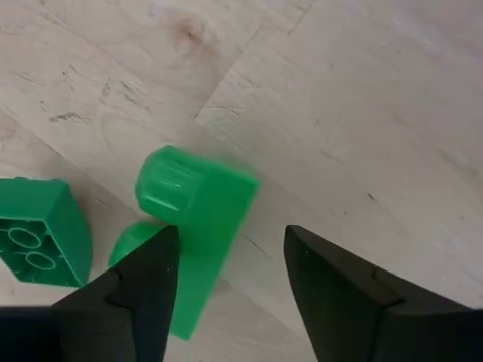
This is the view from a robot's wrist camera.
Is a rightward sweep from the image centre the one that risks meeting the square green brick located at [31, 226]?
no
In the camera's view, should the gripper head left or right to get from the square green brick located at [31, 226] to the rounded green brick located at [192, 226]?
right
